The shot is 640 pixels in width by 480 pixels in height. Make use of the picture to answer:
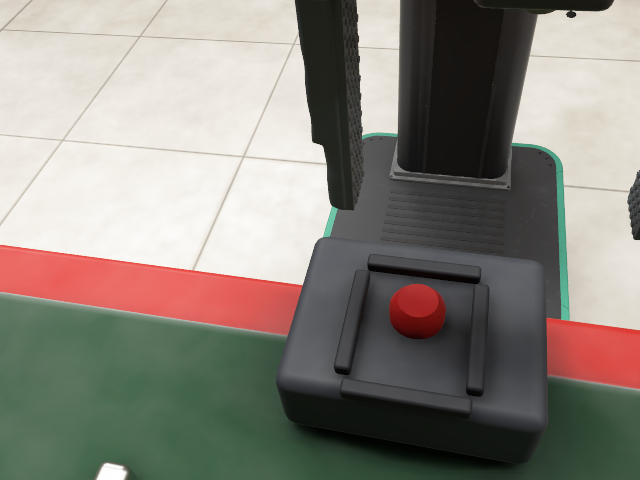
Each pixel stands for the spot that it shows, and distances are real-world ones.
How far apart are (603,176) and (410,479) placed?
1.50 metres

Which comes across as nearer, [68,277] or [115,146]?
[68,277]

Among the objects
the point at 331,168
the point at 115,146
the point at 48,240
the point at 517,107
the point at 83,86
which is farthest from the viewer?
the point at 83,86

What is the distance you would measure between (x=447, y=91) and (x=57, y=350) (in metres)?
0.90

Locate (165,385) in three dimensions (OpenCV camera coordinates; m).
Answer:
(-0.090, 0.085, 0.351)

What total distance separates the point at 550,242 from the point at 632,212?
37.80 inches

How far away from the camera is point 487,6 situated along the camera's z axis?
0.14 m

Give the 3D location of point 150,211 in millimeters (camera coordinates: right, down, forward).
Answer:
(-465, -78, 1654)

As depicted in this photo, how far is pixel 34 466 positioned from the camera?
0.33 metres

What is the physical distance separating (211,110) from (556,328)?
5.593 ft

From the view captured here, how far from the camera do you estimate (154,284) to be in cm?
41.3

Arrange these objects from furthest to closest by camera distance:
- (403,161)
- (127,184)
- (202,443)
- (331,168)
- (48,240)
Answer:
1. (127,184)
2. (48,240)
3. (403,161)
4. (202,443)
5. (331,168)

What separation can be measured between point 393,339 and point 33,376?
0.22 m

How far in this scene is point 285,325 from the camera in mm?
383

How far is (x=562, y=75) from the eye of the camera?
6.215 ft

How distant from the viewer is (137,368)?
0.36 metres

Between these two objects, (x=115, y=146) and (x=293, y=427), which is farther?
(x=115, y=146)

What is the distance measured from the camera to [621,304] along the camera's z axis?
4.395ft

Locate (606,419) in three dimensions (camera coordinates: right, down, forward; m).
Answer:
(0.150, 0.094, 0.316)

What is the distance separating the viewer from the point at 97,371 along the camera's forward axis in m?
0.36

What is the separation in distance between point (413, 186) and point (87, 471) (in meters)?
1.03

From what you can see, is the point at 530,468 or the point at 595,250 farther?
the point at 595,250

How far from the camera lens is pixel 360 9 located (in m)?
2.26
